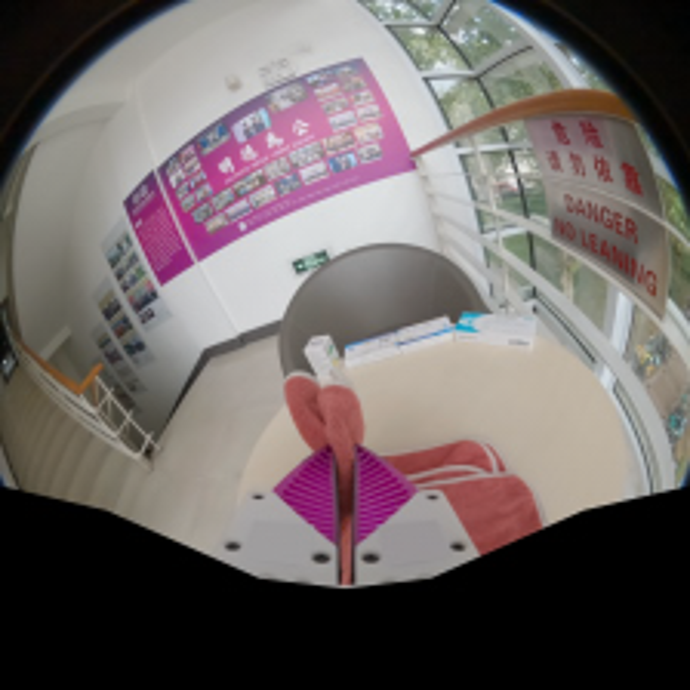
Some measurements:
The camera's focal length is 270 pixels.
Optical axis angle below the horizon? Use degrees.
~30 degrees.

